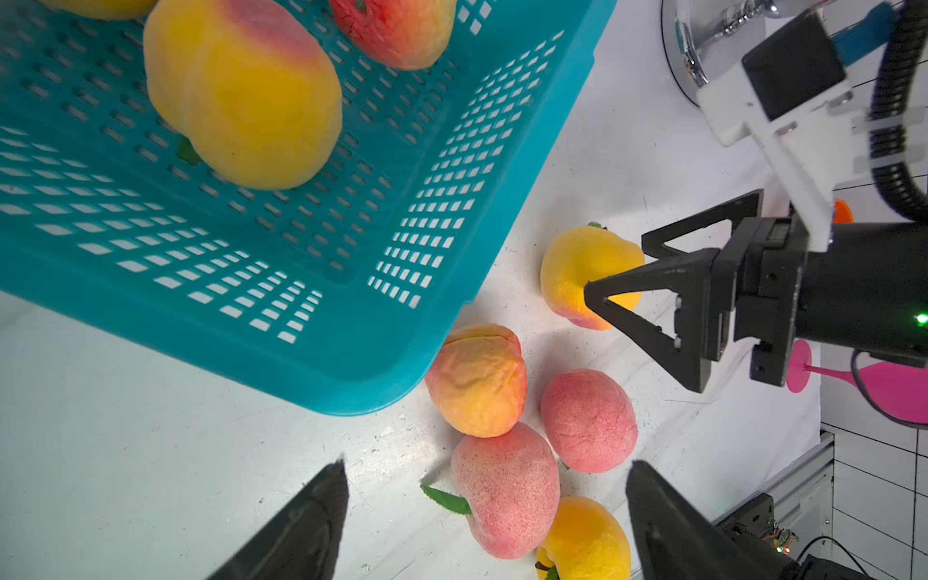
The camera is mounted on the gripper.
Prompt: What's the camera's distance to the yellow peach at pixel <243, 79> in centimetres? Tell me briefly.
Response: Around 13.2 centimetres.

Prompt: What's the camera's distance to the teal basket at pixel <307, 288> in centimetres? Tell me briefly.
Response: Around 19.0 centimetres.

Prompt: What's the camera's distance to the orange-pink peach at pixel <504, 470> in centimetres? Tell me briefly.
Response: Around 20.8 centimetres.

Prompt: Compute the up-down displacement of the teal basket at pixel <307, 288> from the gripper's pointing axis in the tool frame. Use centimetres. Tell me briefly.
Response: Approximately 0.4 centimetres up.

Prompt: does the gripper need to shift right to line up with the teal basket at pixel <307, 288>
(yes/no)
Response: No

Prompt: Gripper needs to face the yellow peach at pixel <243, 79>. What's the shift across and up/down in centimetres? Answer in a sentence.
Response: Move 9.6 centimetres to the left and 10.0 centimetres up to align with the yellow peach at pixel <243, 79>.

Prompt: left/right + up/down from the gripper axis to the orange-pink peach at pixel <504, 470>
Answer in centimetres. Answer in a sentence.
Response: The sideways and vertical offset from the gripper's axis to the orange-pink peach at pixel <504, 470> is 1.6 centimetres to the right and 10.1 centimetres down.

